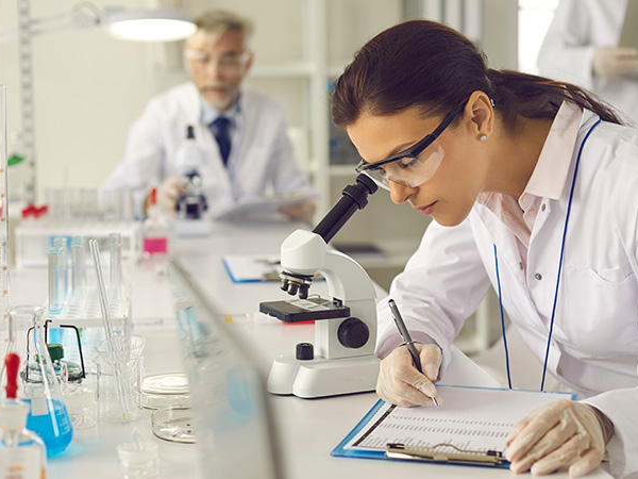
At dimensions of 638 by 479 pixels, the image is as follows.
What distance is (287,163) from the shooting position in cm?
367

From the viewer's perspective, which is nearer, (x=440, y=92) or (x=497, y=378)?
(x=440, y=92)

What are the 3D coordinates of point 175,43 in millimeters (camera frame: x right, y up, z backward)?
(-674, 926, -3858)

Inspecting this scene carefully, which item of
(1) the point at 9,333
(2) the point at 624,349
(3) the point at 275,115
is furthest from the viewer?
(3) the point at 275,115

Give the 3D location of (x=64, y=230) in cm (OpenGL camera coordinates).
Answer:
(-68, 2, -219)

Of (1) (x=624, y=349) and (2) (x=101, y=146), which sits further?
(2) (x=101, y=146)

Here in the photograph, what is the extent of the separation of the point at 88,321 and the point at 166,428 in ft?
0.96

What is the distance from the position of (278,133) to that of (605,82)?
1.46m

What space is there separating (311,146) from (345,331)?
3.01 meters

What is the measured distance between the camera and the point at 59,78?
404cm

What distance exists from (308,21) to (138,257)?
2.15 meters

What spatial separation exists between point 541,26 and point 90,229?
9.02 ft

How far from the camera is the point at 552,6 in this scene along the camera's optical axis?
13.4 ft

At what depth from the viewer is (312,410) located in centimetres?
111

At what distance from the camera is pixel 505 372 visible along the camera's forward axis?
1.76 m

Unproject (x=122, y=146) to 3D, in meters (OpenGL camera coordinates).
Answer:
(-0.99, 0.47, -4.15)

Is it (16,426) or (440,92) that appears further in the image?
(440,92)

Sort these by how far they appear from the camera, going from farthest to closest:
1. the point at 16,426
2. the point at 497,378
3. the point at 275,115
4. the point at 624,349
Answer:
the point at 275,115 → the point at 497,378 → the point at 624,349 → the point at 16,426

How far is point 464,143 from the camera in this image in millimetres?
1240

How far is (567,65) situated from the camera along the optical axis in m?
2.85

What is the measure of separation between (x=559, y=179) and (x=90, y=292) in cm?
83

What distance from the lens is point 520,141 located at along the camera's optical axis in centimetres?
133

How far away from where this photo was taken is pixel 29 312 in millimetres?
1084
